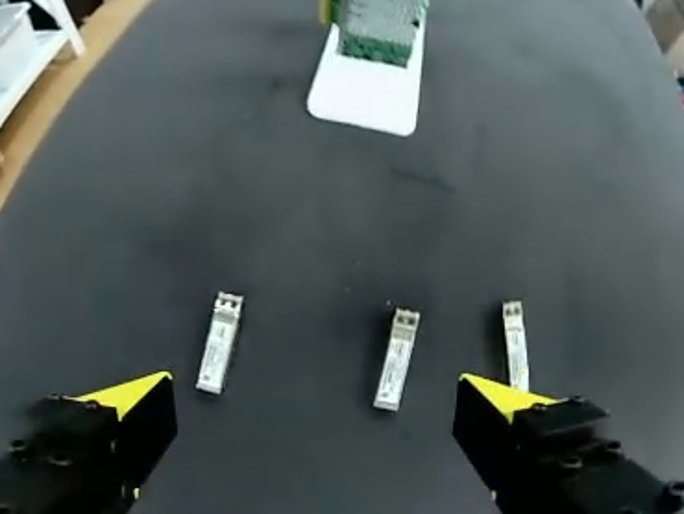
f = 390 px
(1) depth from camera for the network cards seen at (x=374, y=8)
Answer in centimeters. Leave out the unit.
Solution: 20.9
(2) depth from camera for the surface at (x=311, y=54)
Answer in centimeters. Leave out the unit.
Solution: 29.8
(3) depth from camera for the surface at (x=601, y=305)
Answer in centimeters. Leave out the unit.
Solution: 24.2
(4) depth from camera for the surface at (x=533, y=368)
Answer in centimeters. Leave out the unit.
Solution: 22.4
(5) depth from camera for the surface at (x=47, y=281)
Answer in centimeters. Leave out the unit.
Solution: 21.0
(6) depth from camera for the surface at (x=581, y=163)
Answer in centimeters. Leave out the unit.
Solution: 28.5
